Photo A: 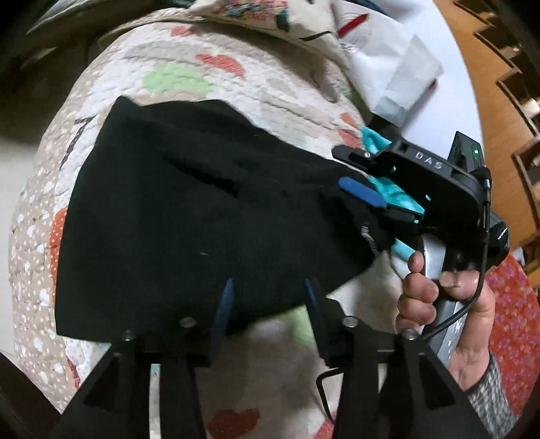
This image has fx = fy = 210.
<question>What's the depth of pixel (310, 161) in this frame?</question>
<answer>10.2 inches.</answer>
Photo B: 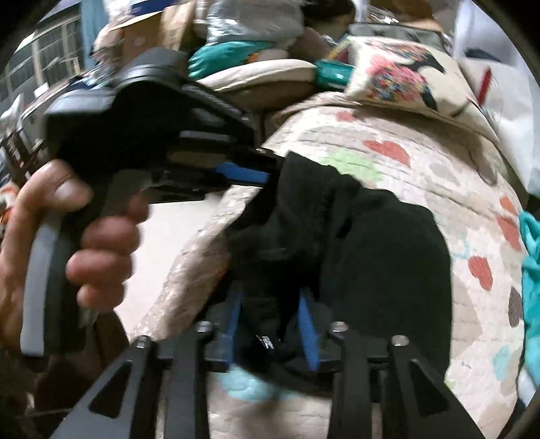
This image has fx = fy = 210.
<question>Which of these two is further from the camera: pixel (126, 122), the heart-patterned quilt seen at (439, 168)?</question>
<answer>The heart-patterned quilt seen at (439, 168).</answer>
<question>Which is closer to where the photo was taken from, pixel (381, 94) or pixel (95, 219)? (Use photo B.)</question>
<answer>Pixel (95, 219).</answer>
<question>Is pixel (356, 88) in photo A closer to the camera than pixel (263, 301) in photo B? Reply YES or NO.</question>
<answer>NO.</answer>
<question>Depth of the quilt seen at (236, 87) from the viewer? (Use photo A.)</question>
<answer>10.3 inches.</answer>
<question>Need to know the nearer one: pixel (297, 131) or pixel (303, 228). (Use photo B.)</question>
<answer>Pixel (303, 228).</answer>
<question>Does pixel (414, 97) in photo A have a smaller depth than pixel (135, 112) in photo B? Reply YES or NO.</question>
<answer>NO.</answer>
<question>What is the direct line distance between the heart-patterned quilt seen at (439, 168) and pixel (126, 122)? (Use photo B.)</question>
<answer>18.1 inches.</answer>
